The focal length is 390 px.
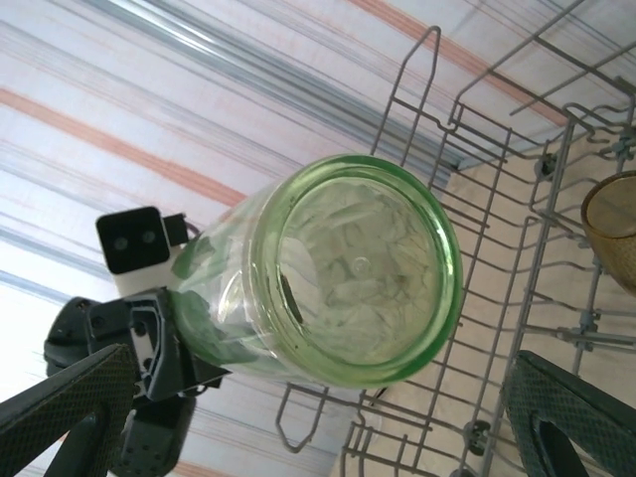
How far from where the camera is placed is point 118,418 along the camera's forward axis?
8.7 centimetres

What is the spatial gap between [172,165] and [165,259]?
0.524m

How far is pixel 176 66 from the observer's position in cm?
74.4

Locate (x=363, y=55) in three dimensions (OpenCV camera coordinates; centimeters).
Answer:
(7.4, -28.3, 61.0)

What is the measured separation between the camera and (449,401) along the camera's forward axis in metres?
0.516

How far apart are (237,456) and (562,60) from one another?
0.848m

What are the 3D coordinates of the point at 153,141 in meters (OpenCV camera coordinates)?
(-0.308, -0.179, 0.739)

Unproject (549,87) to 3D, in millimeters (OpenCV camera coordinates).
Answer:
(295, -187, 491)

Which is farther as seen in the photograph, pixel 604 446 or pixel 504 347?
pixel 504 347

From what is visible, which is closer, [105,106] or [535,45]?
[535,45]

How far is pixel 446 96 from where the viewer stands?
622 millimetres

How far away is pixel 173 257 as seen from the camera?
0.280 m

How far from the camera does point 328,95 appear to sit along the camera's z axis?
772 mm

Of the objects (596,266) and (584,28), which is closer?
(596,266)

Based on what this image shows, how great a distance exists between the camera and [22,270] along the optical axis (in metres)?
0.696

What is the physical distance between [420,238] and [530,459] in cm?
5.6

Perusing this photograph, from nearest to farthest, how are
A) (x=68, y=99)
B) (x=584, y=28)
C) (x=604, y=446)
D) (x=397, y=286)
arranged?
(x=604, y=446) → (x=397, y=286) → (x=584, y=28) → (x=68, y=99)

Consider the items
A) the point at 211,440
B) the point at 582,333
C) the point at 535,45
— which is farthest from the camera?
the point at 211,440

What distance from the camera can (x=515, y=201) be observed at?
55.0cm

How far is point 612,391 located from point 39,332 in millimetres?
841

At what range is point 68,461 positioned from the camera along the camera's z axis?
7.6cm

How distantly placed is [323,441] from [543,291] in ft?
1.884

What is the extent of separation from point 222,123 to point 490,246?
53.4 centimetres
